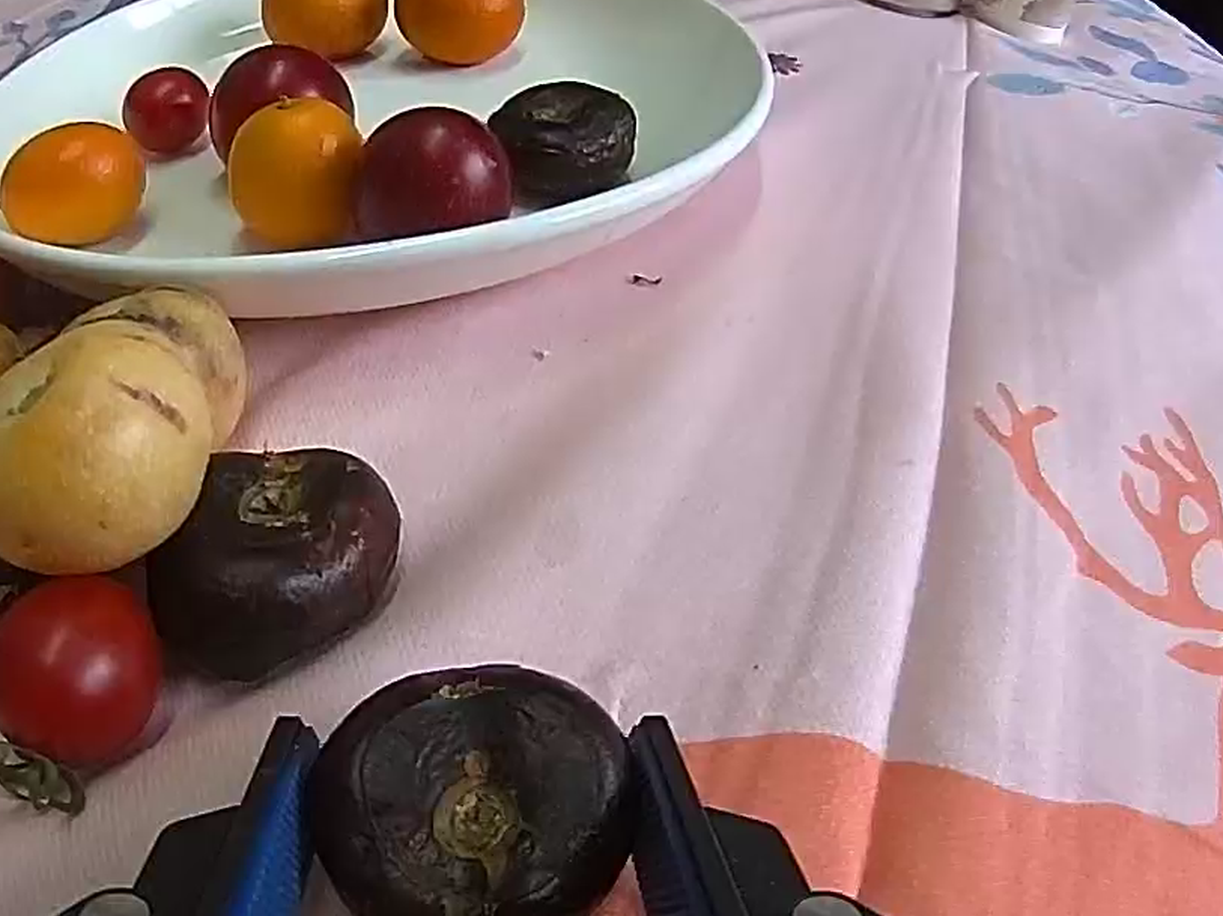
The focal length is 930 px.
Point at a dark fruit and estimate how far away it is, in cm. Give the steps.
Location: (473, 803)
Edges: (312, 840), (632, 792)
Span in the image = sqrt((632 - 312)^2 + (840 - 792)^2) = 324 px
Actual span: about 3.9 cm
Distance = focal length * actual span / span in the image = 930 * 3.9 / 324 = 11.2 cm
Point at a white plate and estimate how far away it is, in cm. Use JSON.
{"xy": [606, 23], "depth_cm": 30.7}
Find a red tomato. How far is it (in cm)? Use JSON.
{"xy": [72, 655], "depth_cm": 12.7}
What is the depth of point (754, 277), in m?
0.22
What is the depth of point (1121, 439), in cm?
17.1
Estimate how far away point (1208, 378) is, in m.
0.18
